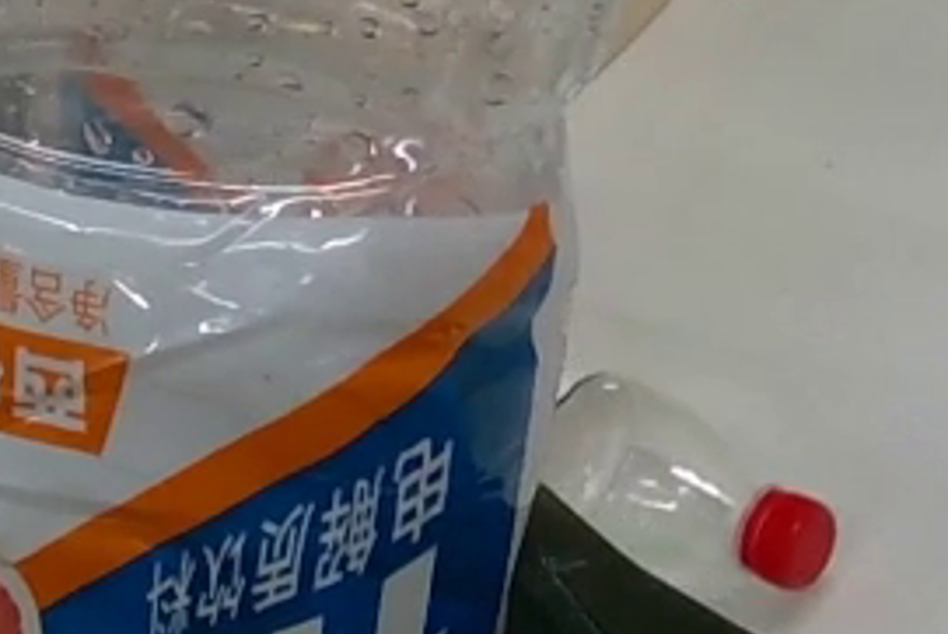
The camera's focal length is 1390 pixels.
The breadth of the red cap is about 0.029 m.
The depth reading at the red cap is 0.445 m.
